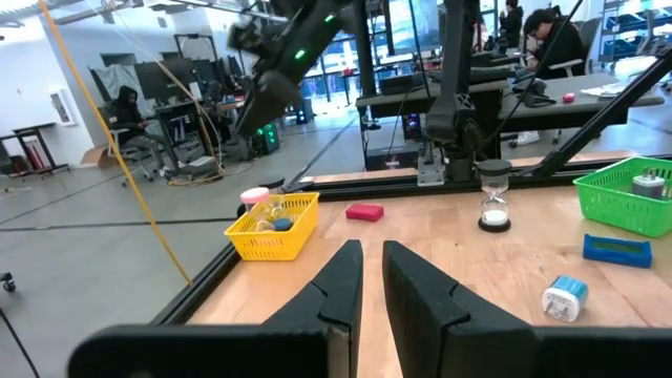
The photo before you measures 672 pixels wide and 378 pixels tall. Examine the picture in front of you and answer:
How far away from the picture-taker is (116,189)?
175.13 inches

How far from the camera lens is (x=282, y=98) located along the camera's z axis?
16.91 inches

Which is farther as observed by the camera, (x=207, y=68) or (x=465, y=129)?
(x=207, y=68)

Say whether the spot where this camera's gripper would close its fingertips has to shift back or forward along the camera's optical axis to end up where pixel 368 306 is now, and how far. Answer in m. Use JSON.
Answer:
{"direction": "forward", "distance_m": 0.286}

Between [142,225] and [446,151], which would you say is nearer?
[446,151]

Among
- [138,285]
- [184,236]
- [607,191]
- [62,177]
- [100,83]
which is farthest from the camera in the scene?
[62,177]

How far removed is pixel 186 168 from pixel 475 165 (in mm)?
4052

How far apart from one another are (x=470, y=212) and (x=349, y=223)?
0.207 meters

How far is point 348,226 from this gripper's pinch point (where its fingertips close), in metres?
0.489

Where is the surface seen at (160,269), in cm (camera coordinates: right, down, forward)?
(-119.5, 51.4, 226.0)

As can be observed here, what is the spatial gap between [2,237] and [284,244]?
4365 mm

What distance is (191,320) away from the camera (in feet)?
1.392

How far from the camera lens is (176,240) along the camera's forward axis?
2.652 metres

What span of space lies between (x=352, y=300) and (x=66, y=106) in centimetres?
690.4

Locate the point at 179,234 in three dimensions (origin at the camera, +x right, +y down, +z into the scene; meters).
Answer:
(-1.300, 0.343, 2.756)

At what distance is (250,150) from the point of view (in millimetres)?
4604

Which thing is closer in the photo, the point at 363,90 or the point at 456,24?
the point at 456,24

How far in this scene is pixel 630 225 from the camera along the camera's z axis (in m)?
0.436

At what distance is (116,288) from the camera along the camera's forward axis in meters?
2.119

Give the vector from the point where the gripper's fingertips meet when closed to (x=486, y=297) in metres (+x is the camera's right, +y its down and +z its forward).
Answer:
(0.154, 0.098, 0.267)

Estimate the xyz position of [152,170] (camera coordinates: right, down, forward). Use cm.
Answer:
(-254.4, -29.9, 462.6)

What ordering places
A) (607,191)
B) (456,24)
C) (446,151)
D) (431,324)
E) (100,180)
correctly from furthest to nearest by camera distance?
1. (100,180)
2. (446,151)
3. (456,24)
4. (607,191)
5. (431,324)

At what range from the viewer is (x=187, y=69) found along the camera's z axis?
13.123 feet

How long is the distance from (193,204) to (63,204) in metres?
2.159

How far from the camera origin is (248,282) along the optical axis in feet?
1.580

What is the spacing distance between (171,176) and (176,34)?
80.61 inches

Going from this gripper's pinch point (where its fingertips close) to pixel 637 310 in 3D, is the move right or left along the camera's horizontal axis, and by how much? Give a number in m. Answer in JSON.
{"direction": "right", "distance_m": 0.278}
